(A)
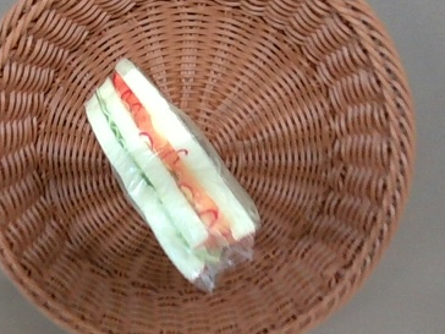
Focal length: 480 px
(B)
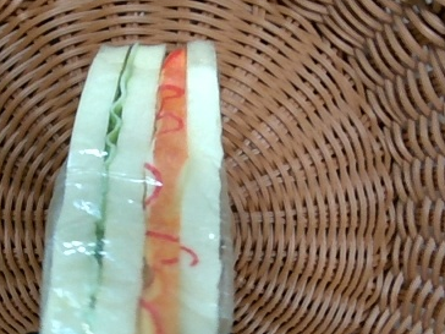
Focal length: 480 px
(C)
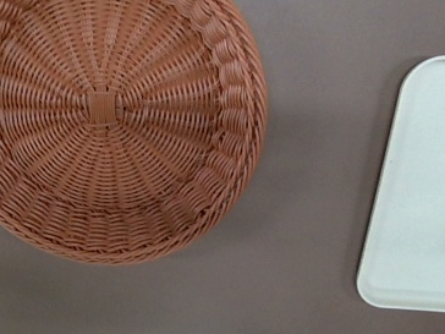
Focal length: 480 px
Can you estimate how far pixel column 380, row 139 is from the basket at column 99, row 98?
Best guess: 10.8 in.
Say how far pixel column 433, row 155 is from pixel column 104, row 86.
It comes to 12.9 in.
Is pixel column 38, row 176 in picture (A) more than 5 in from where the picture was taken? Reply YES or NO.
YES
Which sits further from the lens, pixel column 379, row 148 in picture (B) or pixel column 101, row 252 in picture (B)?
Looks like pixel column 379, row 148 in picture (B).
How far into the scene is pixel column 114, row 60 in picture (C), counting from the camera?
The camera is 17.1 in from pixel column 114, row 60 in picture (C).
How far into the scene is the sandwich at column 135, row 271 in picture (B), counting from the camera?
It's roughly 5.2 in from the lens.
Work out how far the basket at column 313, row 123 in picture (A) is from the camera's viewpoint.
Depth: 13.9 in.
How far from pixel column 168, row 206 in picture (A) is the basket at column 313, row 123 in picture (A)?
I'd say 5.8 in.
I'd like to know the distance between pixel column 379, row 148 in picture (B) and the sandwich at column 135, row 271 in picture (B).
Roughly 5.2 in in a straight line.
